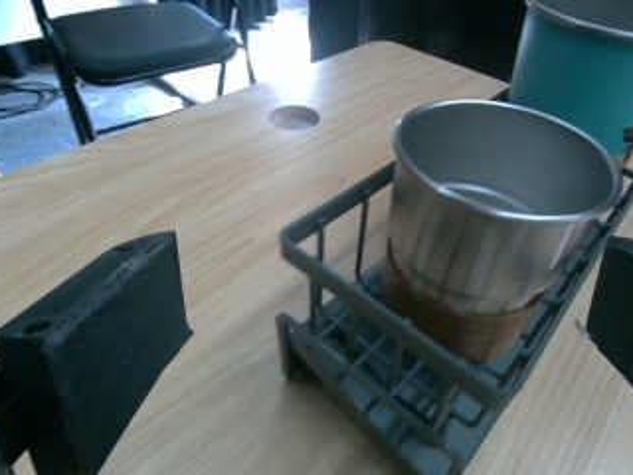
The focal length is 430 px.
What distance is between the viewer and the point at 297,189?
1.124ft

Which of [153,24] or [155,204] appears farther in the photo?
[153,24]

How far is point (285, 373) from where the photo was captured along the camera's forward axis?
0.218m

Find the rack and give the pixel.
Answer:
(343, 347)

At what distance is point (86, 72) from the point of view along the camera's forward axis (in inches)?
36.70

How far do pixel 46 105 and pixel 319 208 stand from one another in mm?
1903

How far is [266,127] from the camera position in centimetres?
41.2

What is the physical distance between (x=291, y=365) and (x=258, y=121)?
0.895ft

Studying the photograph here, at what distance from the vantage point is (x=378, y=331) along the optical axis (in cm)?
20.2

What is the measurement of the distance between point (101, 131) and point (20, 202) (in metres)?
1.138

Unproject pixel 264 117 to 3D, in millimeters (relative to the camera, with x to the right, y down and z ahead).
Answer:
(-50, -117, 425)

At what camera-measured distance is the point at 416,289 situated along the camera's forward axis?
15.9cm

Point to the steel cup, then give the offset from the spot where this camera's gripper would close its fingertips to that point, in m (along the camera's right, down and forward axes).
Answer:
(501, 216), offset (0.035, -0.013, 0.005)

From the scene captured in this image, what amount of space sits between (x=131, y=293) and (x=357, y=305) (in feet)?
0.263

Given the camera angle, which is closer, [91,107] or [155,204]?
[155,204]

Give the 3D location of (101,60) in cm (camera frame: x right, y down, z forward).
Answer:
(-44.9, -37.3, 93.3)

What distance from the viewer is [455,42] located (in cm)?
132.9

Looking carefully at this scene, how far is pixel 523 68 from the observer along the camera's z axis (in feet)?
0.649

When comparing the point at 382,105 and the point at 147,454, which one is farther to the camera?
the point at 382,105
